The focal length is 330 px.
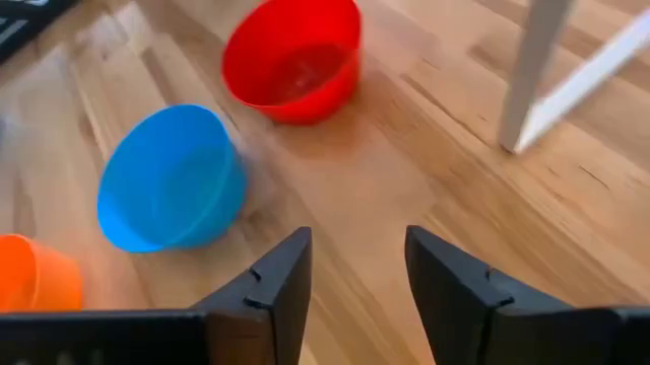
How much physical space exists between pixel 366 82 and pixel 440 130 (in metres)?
0.077

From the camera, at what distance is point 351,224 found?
0.764 ft

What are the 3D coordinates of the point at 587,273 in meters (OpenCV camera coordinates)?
(0.141, 0.050, 0.180)

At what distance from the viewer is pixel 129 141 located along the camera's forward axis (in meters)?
0.269

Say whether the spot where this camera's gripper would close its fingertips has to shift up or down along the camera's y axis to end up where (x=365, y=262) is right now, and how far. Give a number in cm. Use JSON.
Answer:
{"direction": "down", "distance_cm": 3.4}

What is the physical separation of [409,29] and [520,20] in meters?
0.084

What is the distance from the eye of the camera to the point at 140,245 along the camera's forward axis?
238 millimetres

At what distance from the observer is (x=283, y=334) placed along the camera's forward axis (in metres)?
0.066

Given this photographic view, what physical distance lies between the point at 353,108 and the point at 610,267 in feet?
0.636

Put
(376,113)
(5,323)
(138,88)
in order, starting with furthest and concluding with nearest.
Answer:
1. (138,88)
2. (376,113)
3. (5,323)

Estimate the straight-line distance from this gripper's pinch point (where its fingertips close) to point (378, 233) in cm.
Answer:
11.8

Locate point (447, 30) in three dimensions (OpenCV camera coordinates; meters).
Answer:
(0.096, -0.125, 0.270)

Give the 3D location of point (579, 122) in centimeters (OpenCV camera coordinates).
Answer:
(15.9, -3.9, 20.9)

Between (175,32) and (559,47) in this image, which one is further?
(175,32)

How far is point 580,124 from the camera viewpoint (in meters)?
0.209

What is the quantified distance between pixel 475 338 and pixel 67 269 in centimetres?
34.1

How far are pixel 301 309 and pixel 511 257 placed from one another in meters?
0.160

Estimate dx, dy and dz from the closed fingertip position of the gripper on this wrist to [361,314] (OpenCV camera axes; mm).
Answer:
(9, 65, 99)

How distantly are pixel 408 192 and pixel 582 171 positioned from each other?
4.10 inches

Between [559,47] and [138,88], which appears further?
[138,88]

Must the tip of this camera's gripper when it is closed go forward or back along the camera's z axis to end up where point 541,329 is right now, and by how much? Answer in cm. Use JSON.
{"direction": "back", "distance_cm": 6.2}

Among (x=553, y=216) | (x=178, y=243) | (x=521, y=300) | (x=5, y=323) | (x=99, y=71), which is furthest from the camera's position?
(x=99, y=71)

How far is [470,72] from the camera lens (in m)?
0.248

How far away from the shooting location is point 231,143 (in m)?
0.240

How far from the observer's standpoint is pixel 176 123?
0.885 feet

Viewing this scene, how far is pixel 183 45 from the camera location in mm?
383
